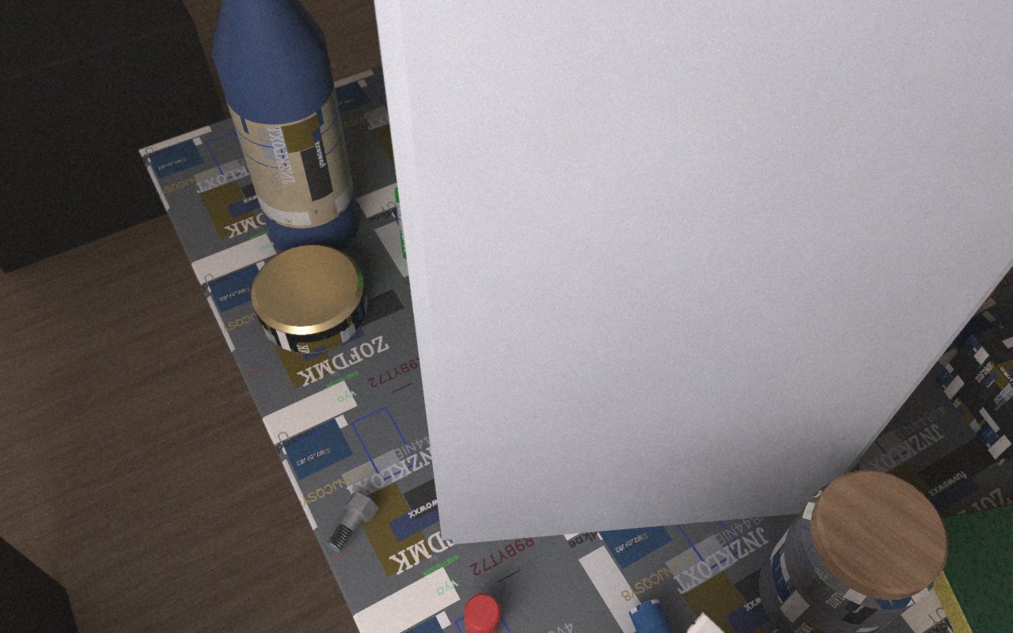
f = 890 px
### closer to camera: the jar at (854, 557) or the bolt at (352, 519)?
the jar

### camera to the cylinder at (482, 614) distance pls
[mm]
approximately 544 mm

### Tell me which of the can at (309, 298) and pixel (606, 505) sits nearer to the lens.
pixel (606, 505)

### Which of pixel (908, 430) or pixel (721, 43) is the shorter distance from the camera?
pixel (721, 43)

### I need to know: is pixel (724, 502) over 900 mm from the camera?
no

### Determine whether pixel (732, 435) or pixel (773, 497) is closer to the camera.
pixel (732, 435)

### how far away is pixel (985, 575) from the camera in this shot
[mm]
approximately 565 mm

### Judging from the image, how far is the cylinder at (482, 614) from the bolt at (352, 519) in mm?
approximately 111 mm

